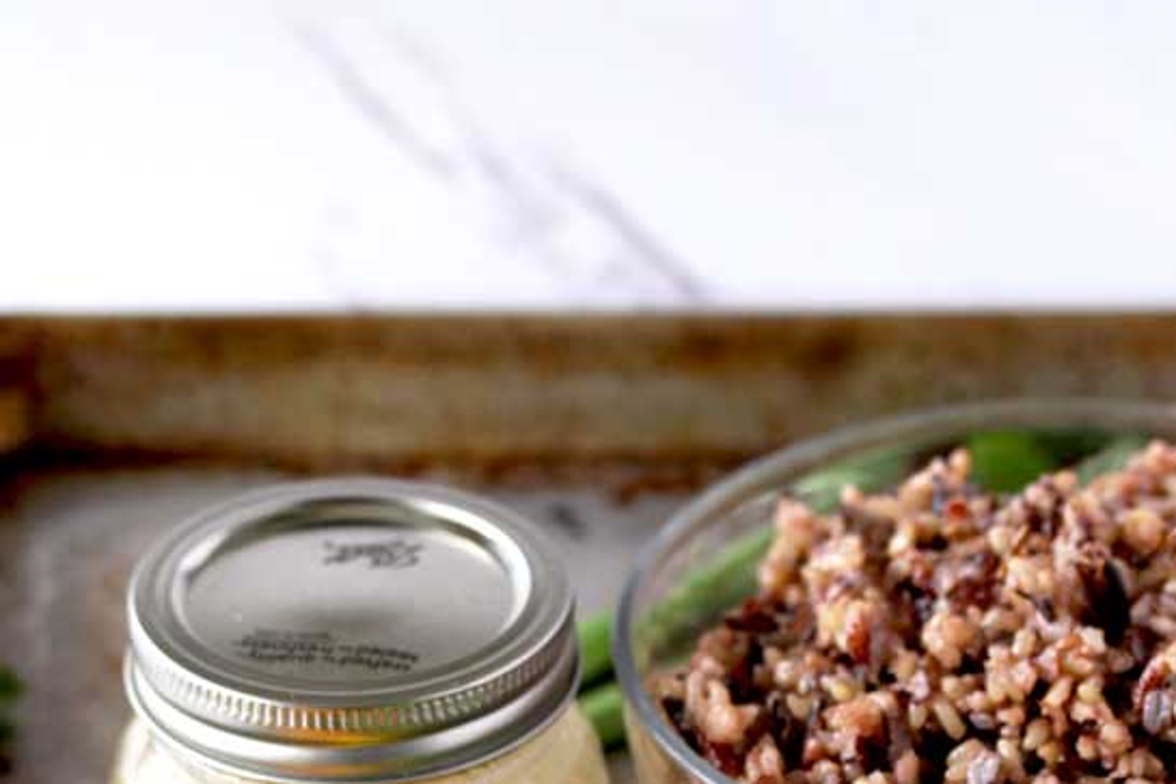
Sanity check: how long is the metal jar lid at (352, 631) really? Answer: 7.0 cm.
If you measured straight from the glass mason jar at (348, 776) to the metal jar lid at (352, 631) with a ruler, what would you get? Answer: 3.0 cm.
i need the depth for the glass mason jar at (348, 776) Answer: 60.3 cm.
